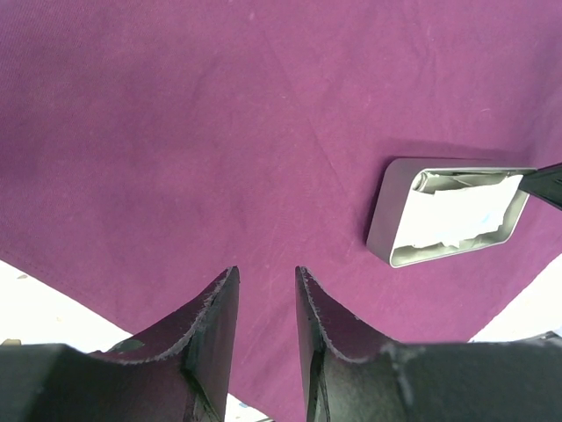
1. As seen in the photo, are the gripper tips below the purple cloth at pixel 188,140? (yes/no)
yes
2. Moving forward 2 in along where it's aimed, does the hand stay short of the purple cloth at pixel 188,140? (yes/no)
yes
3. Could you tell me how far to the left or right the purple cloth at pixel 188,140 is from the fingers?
left 5.0 cm
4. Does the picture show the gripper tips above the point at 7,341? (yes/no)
yes
